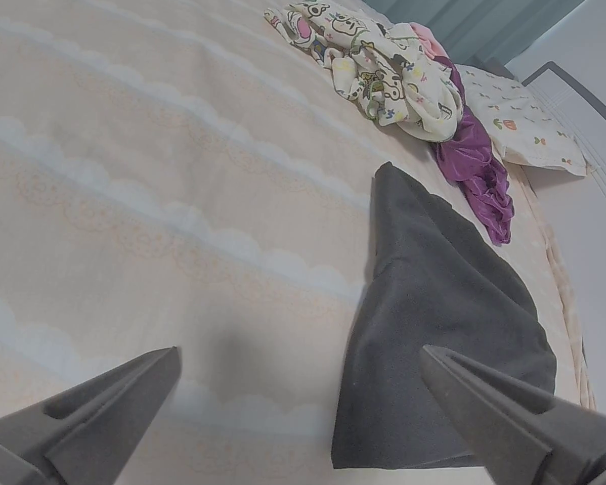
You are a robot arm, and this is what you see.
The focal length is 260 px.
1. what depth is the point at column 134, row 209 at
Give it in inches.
4.3 in
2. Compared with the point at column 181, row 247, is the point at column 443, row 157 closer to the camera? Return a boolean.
false
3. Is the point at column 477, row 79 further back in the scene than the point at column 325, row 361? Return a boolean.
true
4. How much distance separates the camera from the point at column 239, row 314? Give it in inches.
4.7 in
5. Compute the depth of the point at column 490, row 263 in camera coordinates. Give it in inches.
9.4 in
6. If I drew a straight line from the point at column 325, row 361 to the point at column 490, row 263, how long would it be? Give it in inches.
8.5 in
